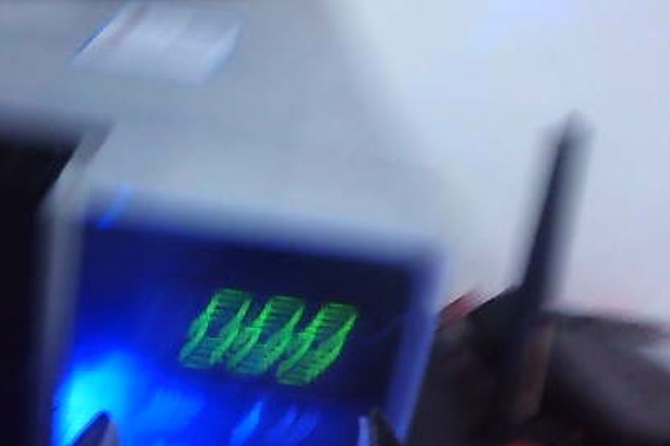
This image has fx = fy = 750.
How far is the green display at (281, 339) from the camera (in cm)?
15.9
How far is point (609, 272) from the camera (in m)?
0.656
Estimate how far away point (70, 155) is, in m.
0.164
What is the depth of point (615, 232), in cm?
64.3
